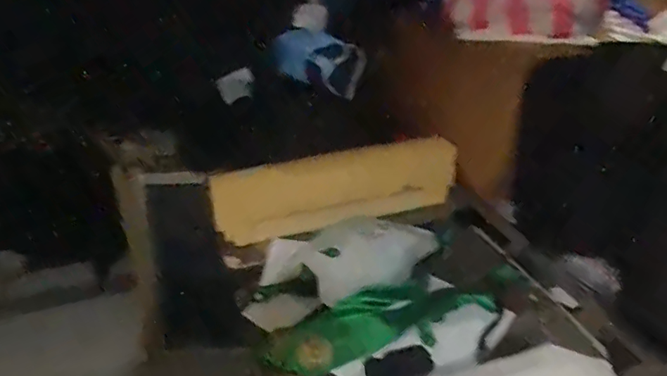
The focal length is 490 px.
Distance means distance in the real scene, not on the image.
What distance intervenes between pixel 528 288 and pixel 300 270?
16.26 inches

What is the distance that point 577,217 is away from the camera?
992 mm

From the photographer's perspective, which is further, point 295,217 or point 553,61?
point 295,217

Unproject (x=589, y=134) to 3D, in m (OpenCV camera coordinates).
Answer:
(0.492, -0.102, 0.951)

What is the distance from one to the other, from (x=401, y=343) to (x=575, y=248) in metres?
0.448

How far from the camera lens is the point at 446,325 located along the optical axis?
823 mm

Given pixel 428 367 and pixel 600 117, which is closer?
pixel 428 367

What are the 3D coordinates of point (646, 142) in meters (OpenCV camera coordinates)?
(0.575, -0.083, 0.906)

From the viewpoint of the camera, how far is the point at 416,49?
1103mm

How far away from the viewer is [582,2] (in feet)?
2.963

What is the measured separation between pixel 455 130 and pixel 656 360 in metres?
0.568

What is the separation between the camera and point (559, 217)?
1014mm

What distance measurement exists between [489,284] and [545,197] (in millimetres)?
249

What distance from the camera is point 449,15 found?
102.8 centimetres

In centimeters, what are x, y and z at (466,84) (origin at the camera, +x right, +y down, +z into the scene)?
(28.5, -22.2, 106.2)

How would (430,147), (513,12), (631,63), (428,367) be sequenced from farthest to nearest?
(430,147) → (513,12) → (631,63) → (428,367)

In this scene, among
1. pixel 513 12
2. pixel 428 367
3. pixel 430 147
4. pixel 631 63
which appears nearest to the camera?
pixel 428 367

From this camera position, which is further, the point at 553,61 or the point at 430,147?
the point at 430,147

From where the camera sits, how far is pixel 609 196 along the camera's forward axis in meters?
0.959

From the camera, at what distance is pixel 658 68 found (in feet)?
2.777

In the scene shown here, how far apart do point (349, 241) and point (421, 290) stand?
0.157 m

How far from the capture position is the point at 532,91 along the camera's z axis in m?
0.975

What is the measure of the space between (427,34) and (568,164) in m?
0.408
